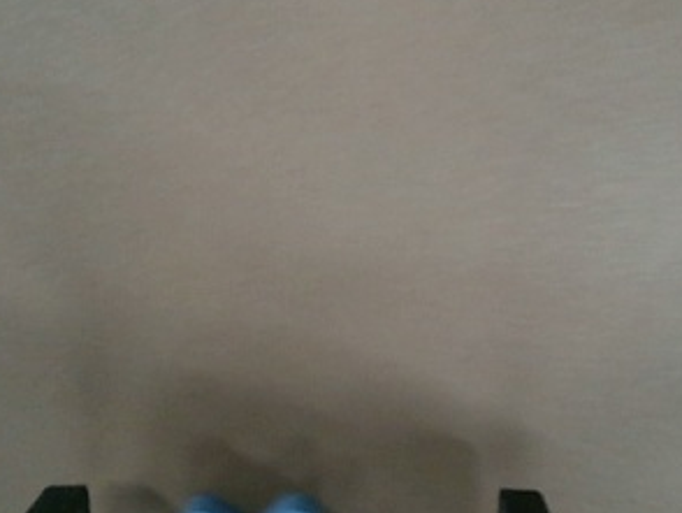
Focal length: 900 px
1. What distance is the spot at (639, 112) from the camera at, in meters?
0.147 meters
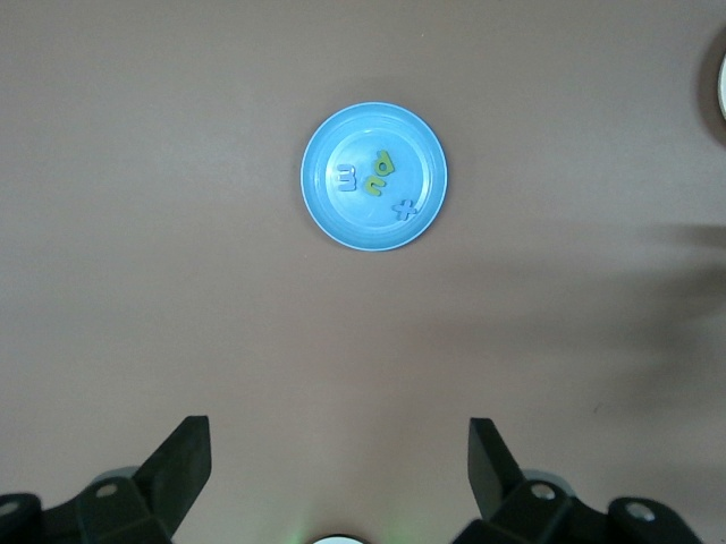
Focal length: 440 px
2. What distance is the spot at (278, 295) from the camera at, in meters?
0.655 meters
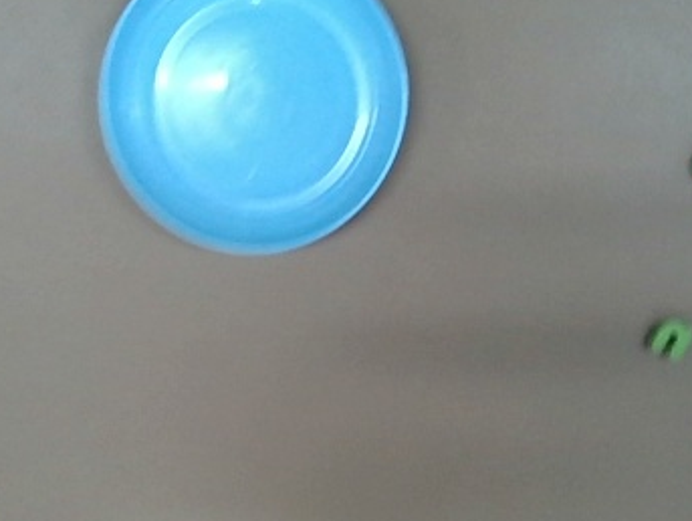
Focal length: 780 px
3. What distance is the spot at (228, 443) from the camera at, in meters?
0.572 meters
